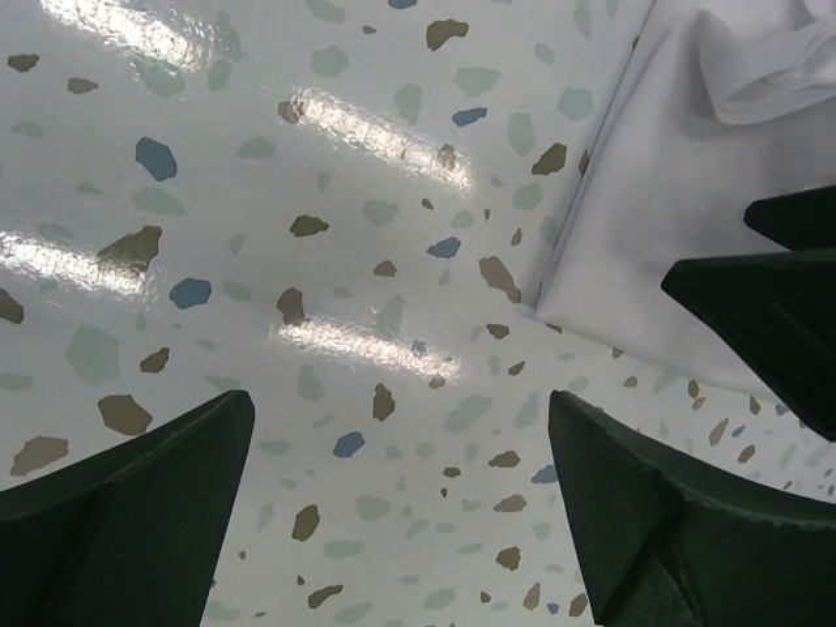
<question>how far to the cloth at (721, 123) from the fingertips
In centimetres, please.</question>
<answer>About 23.7 centimetres straight-line.</answer>
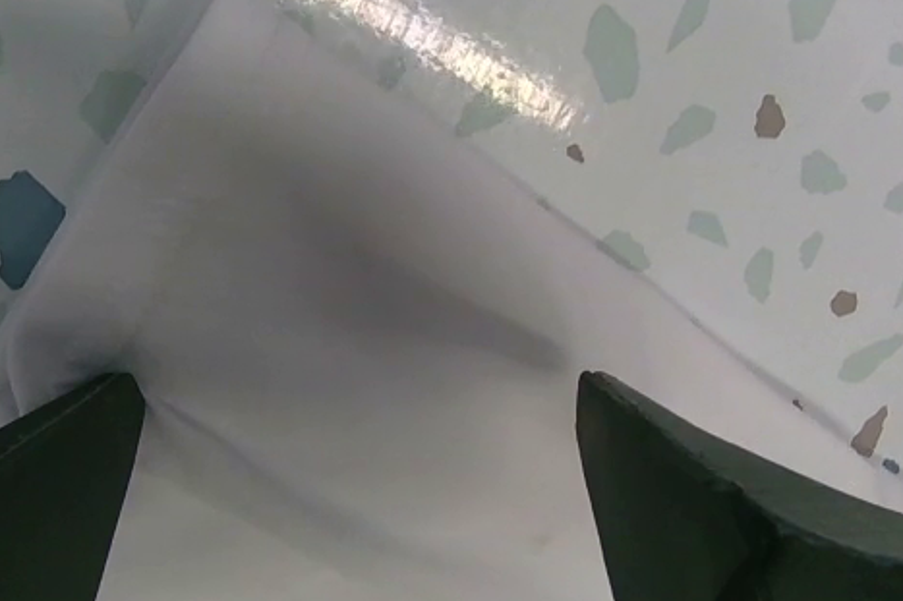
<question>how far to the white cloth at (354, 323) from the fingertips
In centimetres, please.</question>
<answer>About 1.7 centimetres straight-line.</answer>
